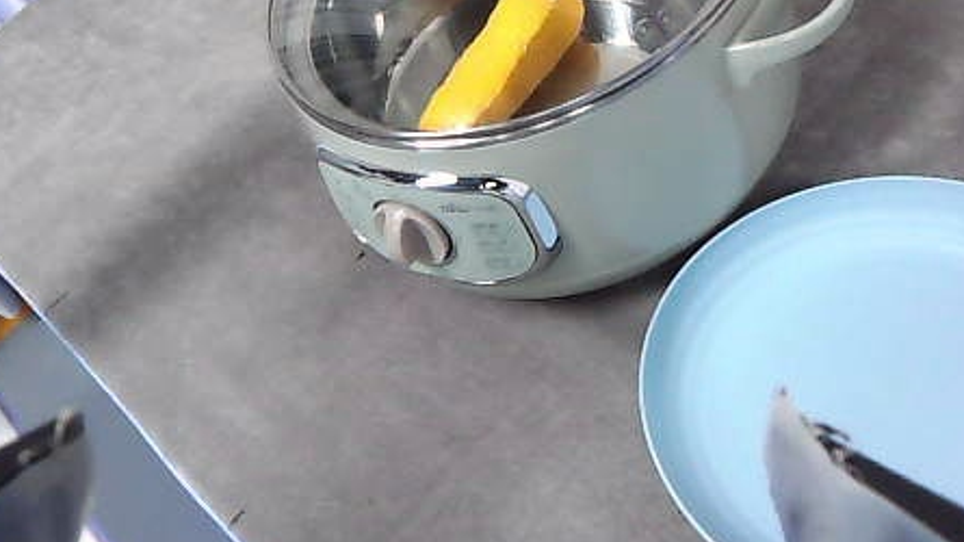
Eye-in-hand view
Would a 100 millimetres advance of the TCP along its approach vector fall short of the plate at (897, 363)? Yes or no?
yes
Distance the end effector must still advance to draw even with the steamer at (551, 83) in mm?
around 393 millimetres
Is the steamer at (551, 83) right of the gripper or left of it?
right
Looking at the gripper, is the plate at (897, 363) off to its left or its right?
right
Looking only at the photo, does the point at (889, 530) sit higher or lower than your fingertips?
lower
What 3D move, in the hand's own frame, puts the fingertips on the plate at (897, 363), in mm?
192 millimetres to the right, then 119 millimetres down, then 248 millimetres forward
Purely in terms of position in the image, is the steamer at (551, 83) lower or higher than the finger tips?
higher
